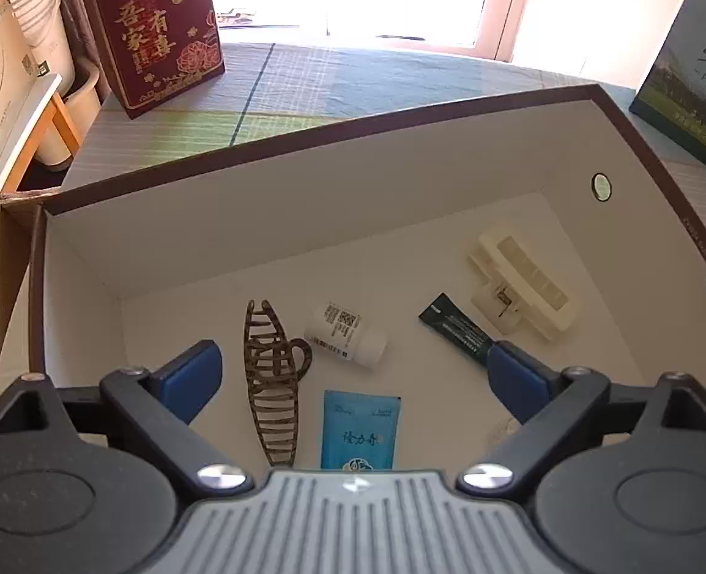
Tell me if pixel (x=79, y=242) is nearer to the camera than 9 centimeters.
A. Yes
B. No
B. No
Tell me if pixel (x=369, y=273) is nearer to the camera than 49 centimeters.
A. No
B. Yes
B. Yes
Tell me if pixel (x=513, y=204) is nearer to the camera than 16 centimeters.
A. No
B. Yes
A. No
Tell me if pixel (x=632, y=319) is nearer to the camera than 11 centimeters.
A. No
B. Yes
A. No
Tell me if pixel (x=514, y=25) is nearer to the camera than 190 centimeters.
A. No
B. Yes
B. Yes
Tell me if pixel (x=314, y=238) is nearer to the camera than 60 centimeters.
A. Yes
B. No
A. Yes
